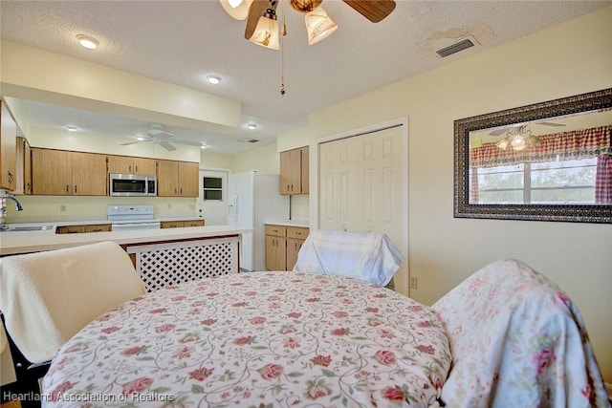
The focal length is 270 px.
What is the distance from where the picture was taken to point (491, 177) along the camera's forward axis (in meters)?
2.14

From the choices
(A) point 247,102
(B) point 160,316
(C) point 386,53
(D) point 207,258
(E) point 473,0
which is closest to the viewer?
(B) point 160,316

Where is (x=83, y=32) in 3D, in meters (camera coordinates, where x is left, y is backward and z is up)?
(1.55, -1.88, 1.20)

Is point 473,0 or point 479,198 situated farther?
point 479,198

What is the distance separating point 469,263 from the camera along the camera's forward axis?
2258mm

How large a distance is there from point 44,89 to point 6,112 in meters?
0.62

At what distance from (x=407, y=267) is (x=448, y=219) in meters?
0.60

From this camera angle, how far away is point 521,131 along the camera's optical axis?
201 cm

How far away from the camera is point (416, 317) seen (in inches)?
38.2

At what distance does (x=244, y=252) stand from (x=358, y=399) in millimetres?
4318

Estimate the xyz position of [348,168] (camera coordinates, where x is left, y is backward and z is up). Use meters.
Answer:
(-0.51, -3.25, 0.43)

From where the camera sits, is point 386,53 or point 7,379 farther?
point 386,53

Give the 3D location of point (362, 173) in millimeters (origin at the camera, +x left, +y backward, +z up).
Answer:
(-655, -3107, 352)

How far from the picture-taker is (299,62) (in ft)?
7.53

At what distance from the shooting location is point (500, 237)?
211 centimetres

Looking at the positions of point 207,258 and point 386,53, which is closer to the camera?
point 386,53

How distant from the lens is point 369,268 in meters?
1.58

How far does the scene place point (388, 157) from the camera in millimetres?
2854

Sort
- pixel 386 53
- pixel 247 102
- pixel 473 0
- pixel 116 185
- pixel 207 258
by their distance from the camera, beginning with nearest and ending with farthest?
pixel 473 0 → pixel 386 53 → pixel 207 258 → pixel 247 102 → pixel 116 185

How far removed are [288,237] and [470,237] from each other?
8.15ft

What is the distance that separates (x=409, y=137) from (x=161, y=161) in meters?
4.63

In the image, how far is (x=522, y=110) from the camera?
6.53 feet

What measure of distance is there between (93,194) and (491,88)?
5.65m
